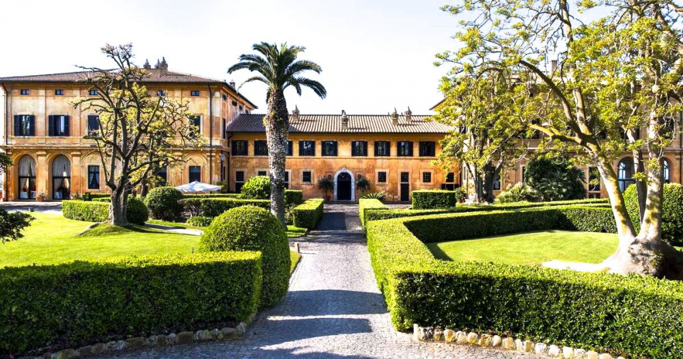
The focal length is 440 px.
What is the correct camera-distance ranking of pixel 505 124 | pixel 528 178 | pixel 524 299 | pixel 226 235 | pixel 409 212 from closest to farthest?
1. pixel 524 299
2. pixel 226 235
3. pixel 505 124
4. pixel 409 212
5. pixel 528 178

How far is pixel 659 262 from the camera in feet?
36.1

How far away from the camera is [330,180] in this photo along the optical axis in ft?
127

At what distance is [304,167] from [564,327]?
33466 millimetres

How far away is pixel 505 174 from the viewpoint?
32.9 metres

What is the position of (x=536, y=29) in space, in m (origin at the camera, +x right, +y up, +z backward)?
(5.07, 3.89, -11.48)

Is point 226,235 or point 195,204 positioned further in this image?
point 195,204

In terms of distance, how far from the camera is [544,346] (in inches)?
258

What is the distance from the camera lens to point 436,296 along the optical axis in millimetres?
7020

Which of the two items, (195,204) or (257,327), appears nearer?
(257,327)

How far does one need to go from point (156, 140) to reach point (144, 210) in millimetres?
3929

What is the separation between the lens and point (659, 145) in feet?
32.1

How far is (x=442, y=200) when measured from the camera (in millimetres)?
27953

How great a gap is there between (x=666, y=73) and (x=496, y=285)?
7.55 metres

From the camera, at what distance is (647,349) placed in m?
6.04

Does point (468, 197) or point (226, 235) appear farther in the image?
point (468, 197)

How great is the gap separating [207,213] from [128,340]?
1720 centimetres

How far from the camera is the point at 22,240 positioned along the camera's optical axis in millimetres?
16078

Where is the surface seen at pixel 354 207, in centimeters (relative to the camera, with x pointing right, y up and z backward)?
(101, -212, -3334)

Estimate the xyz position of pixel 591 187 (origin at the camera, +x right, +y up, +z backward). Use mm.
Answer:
(21063, -634, -37219)

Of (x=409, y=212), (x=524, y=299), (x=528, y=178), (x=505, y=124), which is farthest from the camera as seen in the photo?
(x=528, y=178)

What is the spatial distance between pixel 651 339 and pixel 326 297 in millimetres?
5772

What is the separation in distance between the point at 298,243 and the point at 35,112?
32.2m
